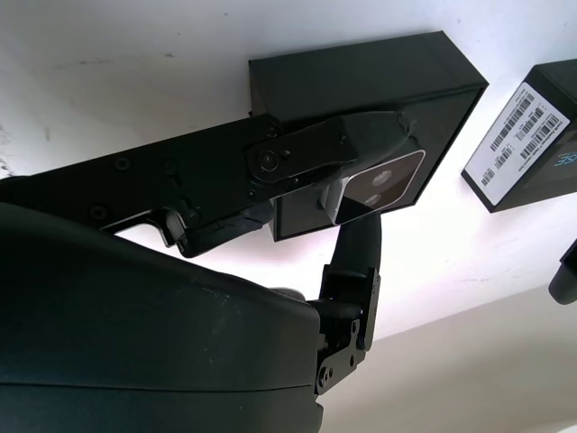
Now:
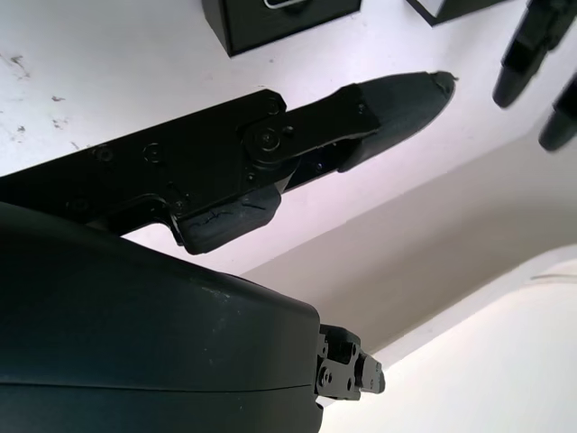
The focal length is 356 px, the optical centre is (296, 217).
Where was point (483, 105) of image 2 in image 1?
[535, 252]
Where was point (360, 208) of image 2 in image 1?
[389, 331]
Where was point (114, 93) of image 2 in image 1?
[155, 247]
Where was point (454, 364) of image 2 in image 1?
out of view
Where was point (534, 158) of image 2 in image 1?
out of view
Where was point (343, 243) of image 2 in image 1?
[367, 361]
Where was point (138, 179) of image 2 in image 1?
on the gripper
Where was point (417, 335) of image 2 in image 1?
out of view
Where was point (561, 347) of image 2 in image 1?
out of view
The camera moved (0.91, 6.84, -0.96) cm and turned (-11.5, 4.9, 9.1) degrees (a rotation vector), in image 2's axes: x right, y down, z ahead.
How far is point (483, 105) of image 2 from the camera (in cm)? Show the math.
In image 1: (535, 252)
Lens distortion: small
Without the rotation = (535, 252) rotated by (11.5, -4.9, -9.1) degrees = (492, 146)
Parallax in y = 146 − 105 = 41 px
Pixels from centre = 146 − 217 = -71 px
Depth = (focal length × move down − pixels from centre × move ahead) / parallax = (356 × 6.84 − (-71) × (-0.96)) / 41 = (2435.04 − 68.16) / 41 = 2366.88 / 41 = 57.7 cm
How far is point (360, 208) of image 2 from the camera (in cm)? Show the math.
In image 1: (389, 331)
Lens distortion: small
Without the rotation = (389, 331) rotated by (11.5, -4.9, -9.1) degrees = (365, 242)
Parallax in y = 242 − 208 = 34 px
Pixels from centre = 242 − 217 = 25 px
Depth = (focal length × move down − pixels from centre × move ahead) / parallax = (356 × 6.84 − 25 × (-0.96)) / 34 = (2435.04 − (-24)) / 34 = 2459.04 / 34 = 72.3 cm
